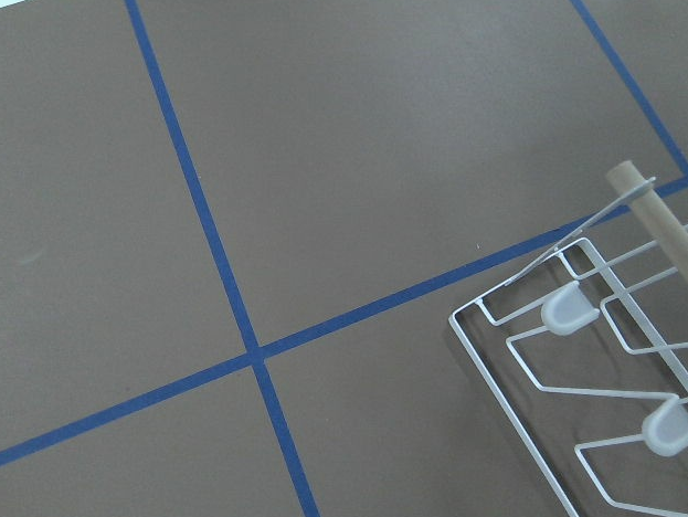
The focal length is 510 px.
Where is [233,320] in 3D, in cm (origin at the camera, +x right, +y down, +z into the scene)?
(-8.7, 4.9, 40.4)

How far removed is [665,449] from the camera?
0.742 ft

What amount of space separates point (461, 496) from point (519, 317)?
0.14 meters

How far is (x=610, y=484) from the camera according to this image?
371 millimetres

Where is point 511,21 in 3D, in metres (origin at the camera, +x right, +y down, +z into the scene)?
(0.161, -0.227, 0.492)

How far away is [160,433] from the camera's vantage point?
14.94 inches

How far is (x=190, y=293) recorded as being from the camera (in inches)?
16.15

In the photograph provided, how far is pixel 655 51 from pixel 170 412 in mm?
536

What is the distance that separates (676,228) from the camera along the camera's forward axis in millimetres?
245

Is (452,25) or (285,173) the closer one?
(285,173)

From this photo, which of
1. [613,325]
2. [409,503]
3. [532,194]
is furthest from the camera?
[532,194]

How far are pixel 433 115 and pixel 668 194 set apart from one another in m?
0.21

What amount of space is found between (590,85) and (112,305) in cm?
46.0

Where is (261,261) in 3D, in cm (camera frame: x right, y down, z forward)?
(-6.8, 0.2, 41.9)

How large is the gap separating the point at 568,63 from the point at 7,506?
58.9 cm

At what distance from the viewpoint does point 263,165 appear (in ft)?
1.46

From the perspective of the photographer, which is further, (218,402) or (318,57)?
(318,57)

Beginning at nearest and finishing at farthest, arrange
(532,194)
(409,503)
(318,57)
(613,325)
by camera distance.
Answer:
(409,503), (613,325), (532,194), (318,57)

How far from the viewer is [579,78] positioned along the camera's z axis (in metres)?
0.47

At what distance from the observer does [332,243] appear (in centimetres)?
42.4

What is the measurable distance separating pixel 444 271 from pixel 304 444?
174mm

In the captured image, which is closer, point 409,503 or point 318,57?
point 409,503

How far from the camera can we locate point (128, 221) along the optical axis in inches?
16.81
